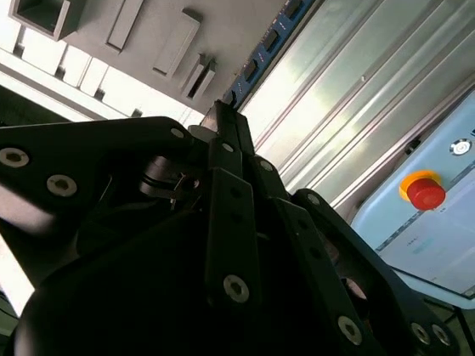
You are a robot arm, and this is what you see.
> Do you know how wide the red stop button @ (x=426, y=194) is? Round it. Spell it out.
One inch
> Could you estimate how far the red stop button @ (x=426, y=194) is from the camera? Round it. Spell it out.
Twelve inches
